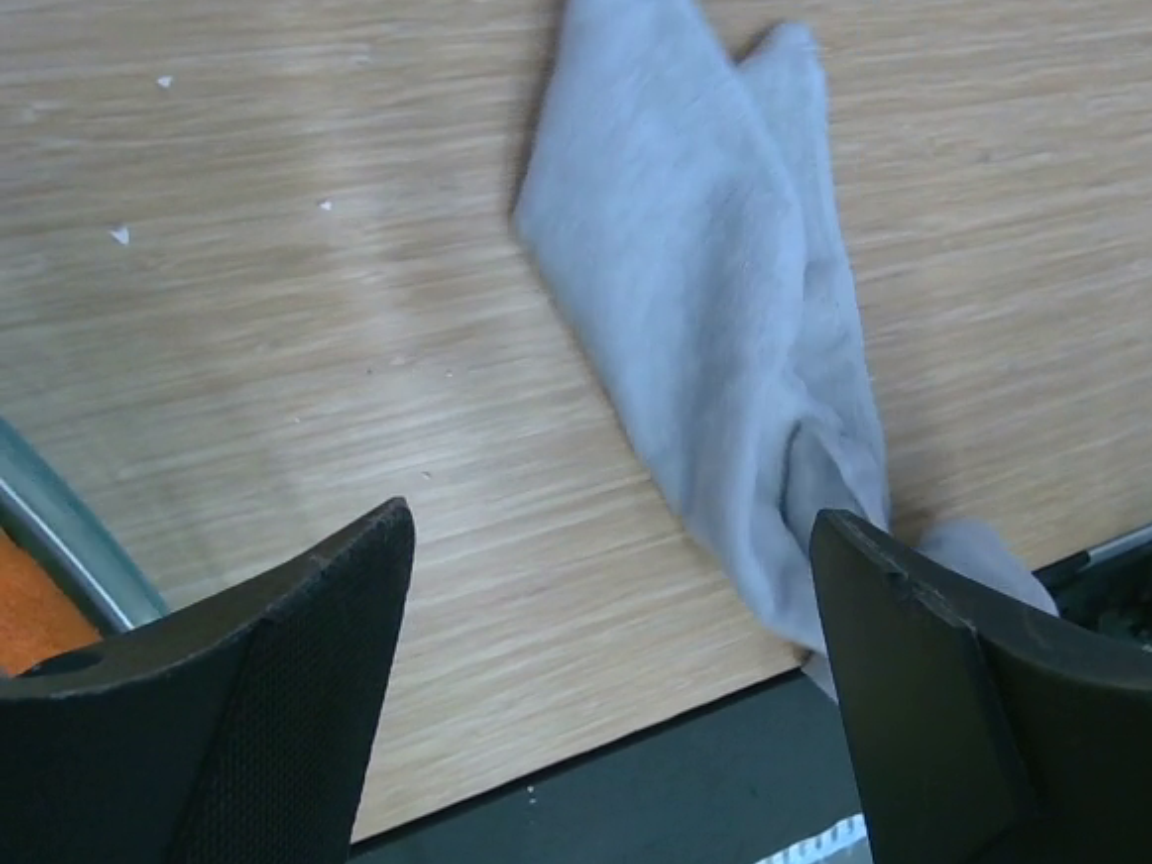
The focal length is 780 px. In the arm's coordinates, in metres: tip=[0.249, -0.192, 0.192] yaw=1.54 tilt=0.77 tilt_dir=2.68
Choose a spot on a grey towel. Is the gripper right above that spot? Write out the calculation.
Grey towel: at (677, 213)
Spot straight below the gripper: (454, 389)
Offset right in the image ≈ 0.090 m
Offset up in the image ≈ 0.070 m
Image right, in the arm's axes = (cos(yaw), sin(yaw)) = (cos(1.54), sin(1.54)) = (0.031, 1.000)
Image up, in the arm's axes = (-sin(yaw), cos(yaw)) = (-1.000, 0.031)
Move = offset right · image right + offset up · image up = 0.090 · (0.031, 1.000) + 0.070 · (-1.000, 0.031) = (-0.067, 0.092) m
Goal = tip + move = (0.249, -0.192) + (-0.067, 0.092) = (0.182, -0.100) m
Distance to move = √((-0.067)² + 0.092²) = 0.114 m
Lined up (within 0.02 m)? 0.114 ≥ 0.02, so no
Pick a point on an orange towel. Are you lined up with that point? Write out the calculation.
Orange towel: at (42, 623)
Spot straight below the gripper: (454, 389)
Offset right in the image ≈ -0.138 m
Offset up in the image ≈ -0.063 m
Image right, in the arm's axes = (cos(yaw), sin(yaw)) = (cos(1.54), sin(1.54)) = (0.031, 1.000)
Image up, in the arm's axes = (-sin(yaw), cos(yaw)) = (-1.000, 0.031)
Move = offset right · image right + offset up · image up = -0.138 · (0.031, 1.000) + (-0.063) · (-1.000, 0.031) = (0.059, -0.140) m
Goal = tip + move = (0.249, -0.192) + (0.059, -0.140) = (0.308, -0.332) m
Distance to move = √(0.059² + (-0.140)²) = 0.152 m
Lined up (within 0.02 m)? 0.152 ≥ 0.02, so no
